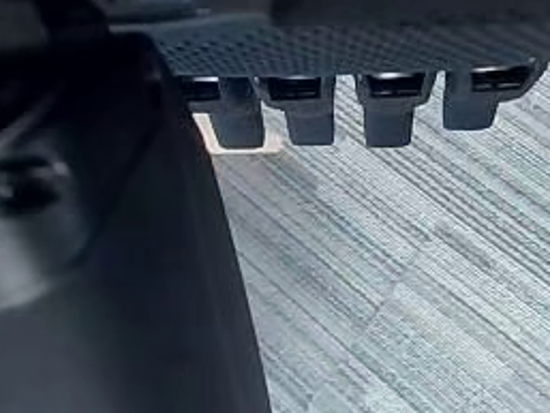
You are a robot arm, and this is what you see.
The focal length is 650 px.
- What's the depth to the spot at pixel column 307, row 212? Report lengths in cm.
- approx. 72.5cm
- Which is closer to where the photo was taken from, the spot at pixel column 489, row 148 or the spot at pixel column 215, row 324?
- the spot at pixel column 215, row 324
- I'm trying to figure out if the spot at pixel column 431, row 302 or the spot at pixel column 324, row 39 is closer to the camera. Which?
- the spot at pixel column 324, row 39
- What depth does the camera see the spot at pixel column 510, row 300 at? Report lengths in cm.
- approx. 61.1cm
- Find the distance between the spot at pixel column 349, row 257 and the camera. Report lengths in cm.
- approx. 70.1cm
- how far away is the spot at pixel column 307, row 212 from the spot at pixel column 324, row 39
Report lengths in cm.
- approx. 65.5cm
